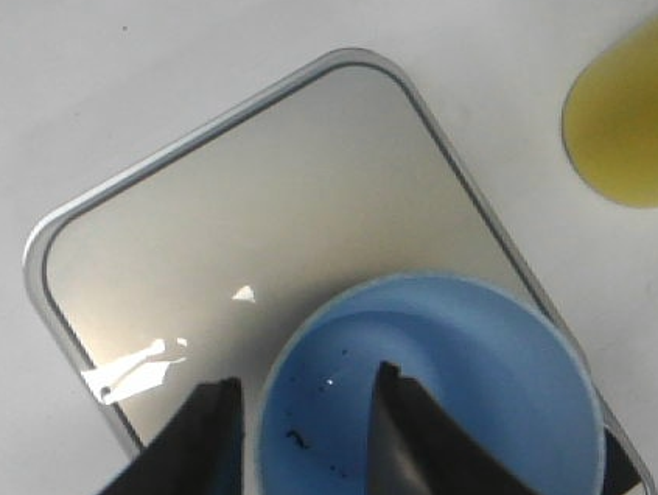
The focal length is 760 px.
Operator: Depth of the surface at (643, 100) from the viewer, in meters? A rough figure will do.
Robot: 0.25
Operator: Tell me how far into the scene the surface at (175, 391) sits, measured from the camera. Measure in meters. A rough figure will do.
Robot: 0.24
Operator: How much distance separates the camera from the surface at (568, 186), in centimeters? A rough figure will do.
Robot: 30
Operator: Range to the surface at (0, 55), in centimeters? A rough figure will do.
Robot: 27
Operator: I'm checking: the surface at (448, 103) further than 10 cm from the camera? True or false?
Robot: True
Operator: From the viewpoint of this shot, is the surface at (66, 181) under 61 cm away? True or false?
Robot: True
